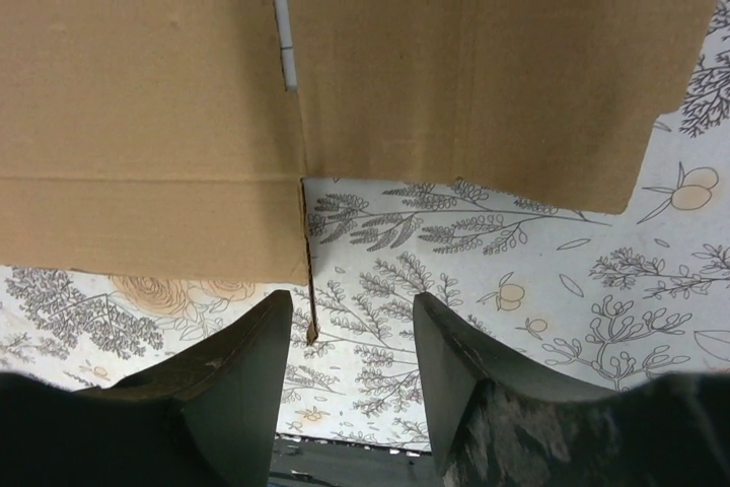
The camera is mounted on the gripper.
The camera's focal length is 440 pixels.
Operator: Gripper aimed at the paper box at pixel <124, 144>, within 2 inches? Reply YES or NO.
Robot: NO
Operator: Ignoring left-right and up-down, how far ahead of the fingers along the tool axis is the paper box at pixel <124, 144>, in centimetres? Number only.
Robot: 5.5
